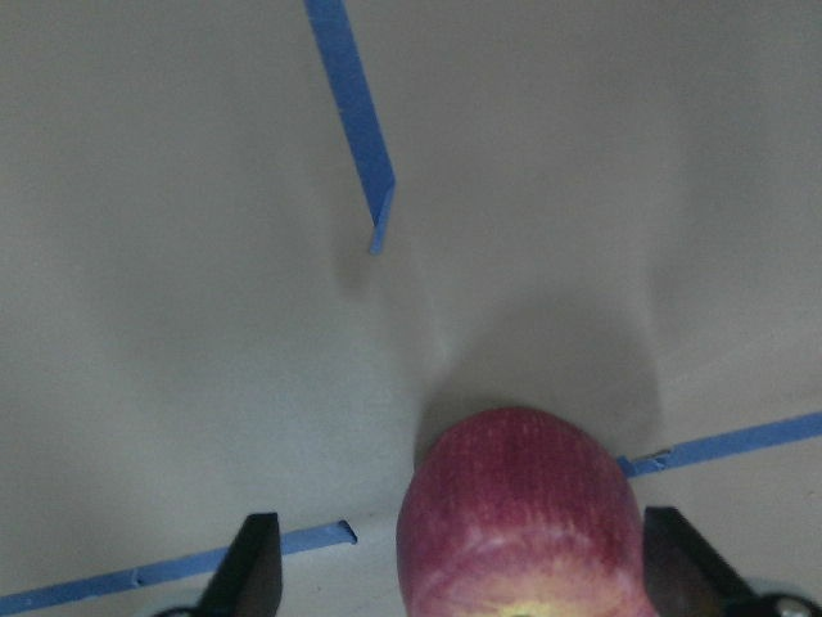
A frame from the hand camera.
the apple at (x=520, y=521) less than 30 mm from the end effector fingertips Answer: yes
